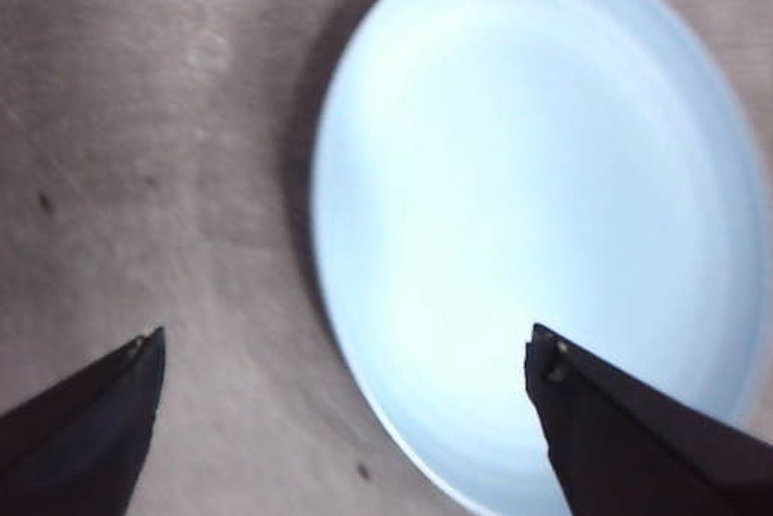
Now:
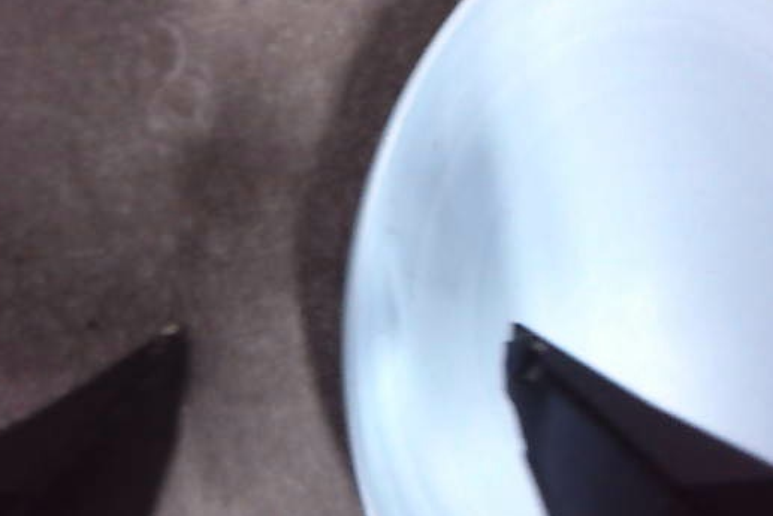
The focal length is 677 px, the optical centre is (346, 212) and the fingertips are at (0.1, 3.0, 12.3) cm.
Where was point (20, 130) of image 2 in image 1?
[110, 53]
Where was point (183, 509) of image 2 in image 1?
[202, 310]
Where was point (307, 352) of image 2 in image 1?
[285, 219]
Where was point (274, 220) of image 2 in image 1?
[265, 131]
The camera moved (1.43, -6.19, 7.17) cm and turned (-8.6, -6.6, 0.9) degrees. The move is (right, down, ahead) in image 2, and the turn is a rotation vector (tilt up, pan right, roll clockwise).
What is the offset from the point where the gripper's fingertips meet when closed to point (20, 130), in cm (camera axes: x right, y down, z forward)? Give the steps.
Match in image 1: (110, 53)
Lens distortion: small
Without the rotation = (110, 53) rotated by (8.6, 6.6, -0.9) degrees = (182, -48)
Parallax in y = -48 - 130 = -178 px
Pixels from centre = -48 - 212 = -260 px
Depth = (focal length * move down - pixels from centre * move ahead) / parallax = (677 * (-6.19) - (-260) * 7.17) / (-178) = (-4190.63 - (-1864.2)) / (-178) = -2326.43 / (-178) = 13.1 cm
Right of the camera = (x - centre x) * depth / focal length = (20 - 346) * 13.1 / 677 = -6.3 cm
Down from the camera = (y - centre y) * depth / focal length = (130 - 212) * 13.1 / 677 = -1.6 cm
Offset = (right, down, depth) - fingertips = (-6.3, -1.6, 13.1) - (0.1, 3.0, 12.3) = (-6.4, -4.6, 0.8) cm
If I closed now, would that point be between the fingertips? no
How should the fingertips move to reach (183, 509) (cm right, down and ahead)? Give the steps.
Match in image 1: (202, 310)
Lens distortion: small
Without the rotation = (202, 310) rotated by (8.6, 6.6, -0.9) degrees = (284, 208)
Parallax in y = 208 - 509 = -301 px
Pixels from centre = 208 - 212 = -4 px
Depth = (focal length * move down - pixels from centre * move ahead) / parallax = (677 * (-6.19) - (-4) * 7.17) / (-301) = (-4190.63 - (-28.68)) / (-301) = -4161.95 / (-301) = 13.8 cm
Right of the camera = (x - centre x) * depth / focal length = (183 - 346) * 13.8 / 677 = -3.3 cm
Down from the camera = (y - centre y) * depth / focal length = (509 - 212) * 13.8 / 677 = 6.1 cm
Offset = (right, down, depth) - fingertips = (-3.3, 6.1, 13.8) - (0.1, 3.0, 12.3) = (-3.4, 3.1, 1.5) cm
If I closed now, would that point be between the fingertips? no
